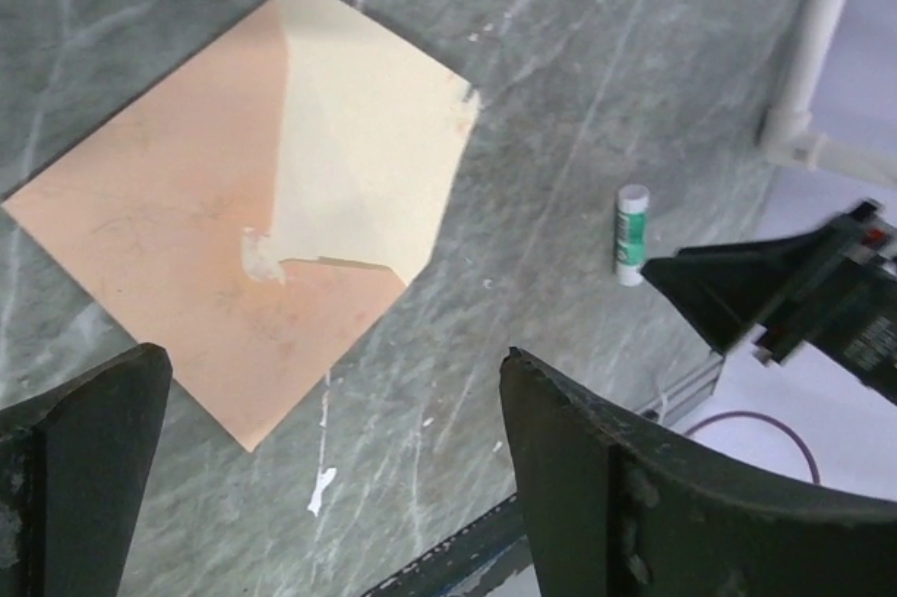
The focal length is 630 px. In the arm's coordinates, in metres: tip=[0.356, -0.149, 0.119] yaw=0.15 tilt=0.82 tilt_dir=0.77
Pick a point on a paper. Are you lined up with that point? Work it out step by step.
Paper: pixel (240, 212)
Spot straight below the gripper: (144, 232)
Gap right in the picture ≈ 0.038 m
Gap up in the picture ≈ -0.001 m
Picture right, in the arm's axes = (cos(yaw), sin(yaw)) = (cos(0.15), sin(0.15)) = (0.989, 0.149)
Picture up, in the arm's axes = (-sin(yaw), cos(yaw)) = (-0.149, 0.989)
Move = gap right × picture right + gap up × picture up = 0.038 × (0.989, 0.149) + (-0.001) × (-0.149, 0.989) = (0.038, 0.005) m
Target = tip + move = (0.356, -0.149) + (0.038, 0.005) = (0.394, -0.144) m
Length of the move = √(0.038² + 0.005²) = 0.038 m
Lined up (within 0.02 m)? 0.038 ≥ 0.02, so no
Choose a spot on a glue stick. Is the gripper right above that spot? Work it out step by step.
Glue stick: pixel (631, 198)
Spot straight below the gripper: (144, 232)
Gap right in the picture ≈ 0.341 m
Gap up in the picture ≈ -0.054 m (measured parallel to the ground, though from here the point appears above the landing spot)
Picture right, in the arm's axes = (cos(yaw), sin(yaw)) = (cos(0.15), sin(0.15)) = (0.989, 0.149)
Picture up, in the arm's axes = (-sin(yaw), cos(yaw)) = (-0.149, 0.989)
Move = gap right × picture right + gap up × picture up = 0.341 × (0.989, 0.149) + (-0.054) × (-0.149, 0.989) = (0.345, -0.003) m
Target = tip + move = (0.356, -0.149) + (0.345, -0.003) = (0.701, -0.152) m
Length of the move = √(0.345² + (-0.003)²) = 0.345 m
Lined up (within 0.02 m)? 0.345 ≥ 0.02, so no
